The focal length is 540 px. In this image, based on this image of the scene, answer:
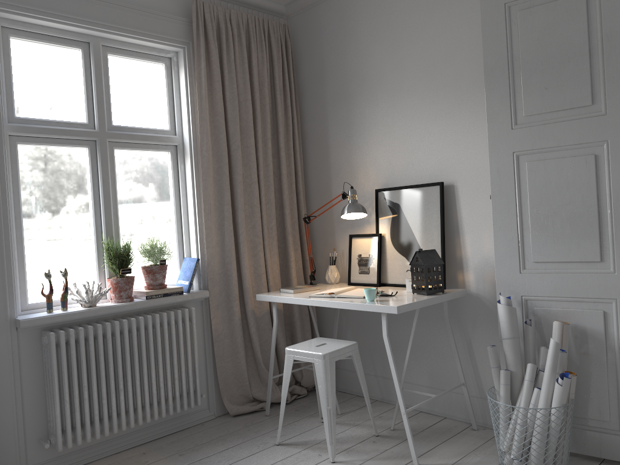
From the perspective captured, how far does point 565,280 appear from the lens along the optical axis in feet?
8.39

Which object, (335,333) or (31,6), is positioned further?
(335,333)

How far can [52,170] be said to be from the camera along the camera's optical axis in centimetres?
293

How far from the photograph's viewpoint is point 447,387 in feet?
10.4

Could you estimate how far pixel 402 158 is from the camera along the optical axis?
10.9 ft

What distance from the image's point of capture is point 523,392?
2.48m

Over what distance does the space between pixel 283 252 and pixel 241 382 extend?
3.00ft

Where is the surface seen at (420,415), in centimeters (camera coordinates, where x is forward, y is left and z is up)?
(325, -67, -112)

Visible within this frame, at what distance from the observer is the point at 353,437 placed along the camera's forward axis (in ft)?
9.77

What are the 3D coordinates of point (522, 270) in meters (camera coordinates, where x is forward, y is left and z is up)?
(2.67, -1.06, -0.20)

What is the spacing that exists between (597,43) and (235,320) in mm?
2480

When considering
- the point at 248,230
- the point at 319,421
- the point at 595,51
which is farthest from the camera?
the point at 248,230

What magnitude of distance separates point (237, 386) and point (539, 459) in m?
1.85

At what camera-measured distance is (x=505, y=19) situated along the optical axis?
266 centimetres

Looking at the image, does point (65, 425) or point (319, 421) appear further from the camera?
point (319, 421)

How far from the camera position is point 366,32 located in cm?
348

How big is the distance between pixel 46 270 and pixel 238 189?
1.21 m

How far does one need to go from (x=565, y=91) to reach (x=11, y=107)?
2756 mm

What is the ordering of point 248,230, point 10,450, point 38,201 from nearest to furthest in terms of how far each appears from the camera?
point 10,450 < point 38,201 < point 248,230

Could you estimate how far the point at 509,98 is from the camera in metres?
2.67

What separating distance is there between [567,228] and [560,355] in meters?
0.59

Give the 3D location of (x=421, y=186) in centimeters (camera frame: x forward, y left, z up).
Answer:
(317, -66, 26)

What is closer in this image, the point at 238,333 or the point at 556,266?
the point at 556,266
